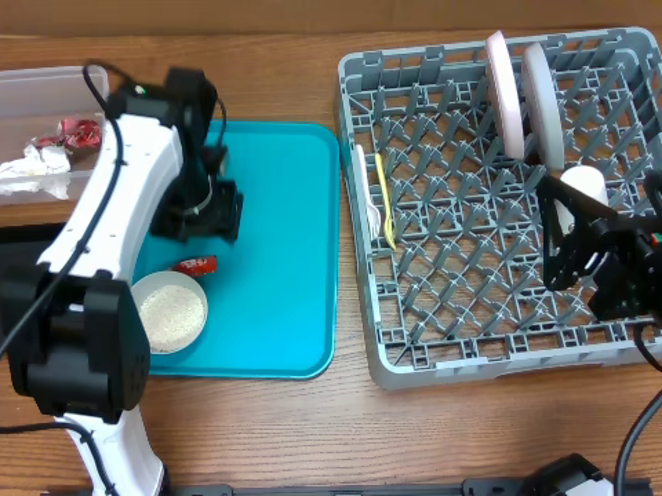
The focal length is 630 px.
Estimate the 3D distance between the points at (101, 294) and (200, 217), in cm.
29.4
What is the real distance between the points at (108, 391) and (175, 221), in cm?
29.2
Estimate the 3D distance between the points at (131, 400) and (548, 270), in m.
0.336
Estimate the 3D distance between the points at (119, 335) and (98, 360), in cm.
2.9
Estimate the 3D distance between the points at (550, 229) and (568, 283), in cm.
4.0
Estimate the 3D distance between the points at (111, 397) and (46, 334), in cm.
7.6
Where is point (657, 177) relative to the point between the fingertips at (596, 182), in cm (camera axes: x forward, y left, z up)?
0.4, -4.7, 0.5
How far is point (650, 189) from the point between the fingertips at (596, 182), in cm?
4.8
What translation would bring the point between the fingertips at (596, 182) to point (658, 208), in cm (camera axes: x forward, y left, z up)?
0.6, -4.9, -1.9
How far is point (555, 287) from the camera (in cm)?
41.7
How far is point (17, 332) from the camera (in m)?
0.470
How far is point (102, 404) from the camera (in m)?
0.494
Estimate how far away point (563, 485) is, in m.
0.677
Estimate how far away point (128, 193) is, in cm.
52.2
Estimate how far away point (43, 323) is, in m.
0.513
